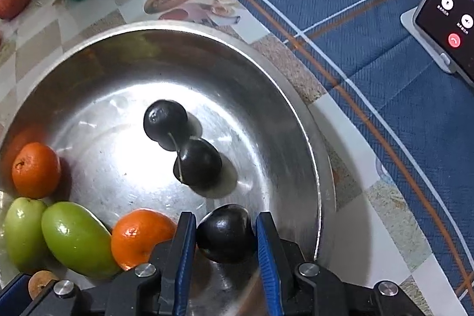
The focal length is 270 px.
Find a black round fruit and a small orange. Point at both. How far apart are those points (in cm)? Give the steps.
Black round fruit: at (225, 236), depth ~ 11.2 cm
Small orange: at (142, 228), depth ~ 12.2 cm
Difference across the image ~ 4.0 cm
Depth difference = 12.2 - 11.2 = 1.0 cm
Total distance = sqrt(difference across the image**2 + depth difference**2) = sqrt(4.0**2 + 1.0**2) = 4.1 cm
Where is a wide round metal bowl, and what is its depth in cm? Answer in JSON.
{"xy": [87, 108], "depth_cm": 18.3}
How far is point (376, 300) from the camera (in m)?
0.062
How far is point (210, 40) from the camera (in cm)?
14.7
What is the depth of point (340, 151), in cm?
14.7
